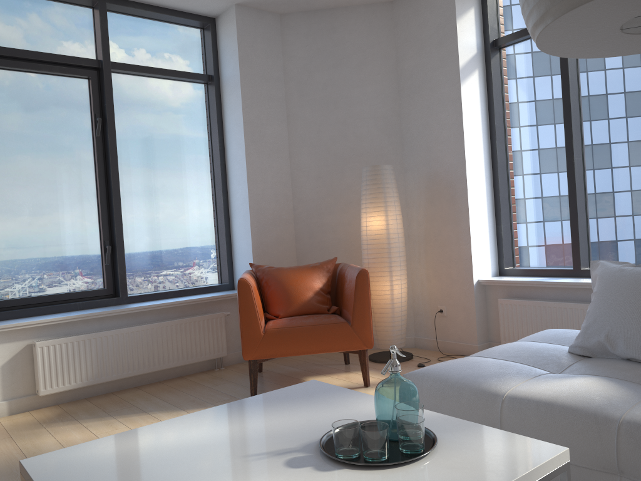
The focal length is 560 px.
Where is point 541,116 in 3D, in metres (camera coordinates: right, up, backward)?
(1.70, 0.96, -4.28)

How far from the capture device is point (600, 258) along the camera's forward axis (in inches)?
157

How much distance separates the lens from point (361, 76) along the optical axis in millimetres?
4827

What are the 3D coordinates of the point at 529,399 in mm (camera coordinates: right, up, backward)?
(748, -567, -1982)

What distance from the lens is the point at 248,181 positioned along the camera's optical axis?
4.65 m

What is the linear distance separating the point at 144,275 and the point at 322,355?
163cm

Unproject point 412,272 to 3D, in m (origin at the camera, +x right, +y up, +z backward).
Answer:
(0.80, -0.27, -4.79)

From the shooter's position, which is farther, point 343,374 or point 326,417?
point 343,374

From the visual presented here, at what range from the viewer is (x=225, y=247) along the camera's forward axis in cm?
490

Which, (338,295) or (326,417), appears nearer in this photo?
(326,417)

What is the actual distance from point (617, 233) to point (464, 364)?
217 centimetres

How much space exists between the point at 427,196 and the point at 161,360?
2477 mm

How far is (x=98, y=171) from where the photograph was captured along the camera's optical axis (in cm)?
430

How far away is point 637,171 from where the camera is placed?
3.77 m

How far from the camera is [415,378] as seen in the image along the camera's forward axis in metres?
2.39

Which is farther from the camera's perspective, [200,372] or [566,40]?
[200,372]

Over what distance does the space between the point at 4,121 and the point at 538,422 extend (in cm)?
392

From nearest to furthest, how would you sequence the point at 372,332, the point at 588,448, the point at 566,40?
the point at 566,40, the point at 588,448, the point at 372,332

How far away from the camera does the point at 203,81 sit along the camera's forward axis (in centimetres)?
489

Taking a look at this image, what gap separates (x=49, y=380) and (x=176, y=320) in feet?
3.11

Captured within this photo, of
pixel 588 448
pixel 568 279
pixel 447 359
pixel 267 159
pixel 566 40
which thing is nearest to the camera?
pixel 566 40

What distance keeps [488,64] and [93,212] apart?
3.34 m

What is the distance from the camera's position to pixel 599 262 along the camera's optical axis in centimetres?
264
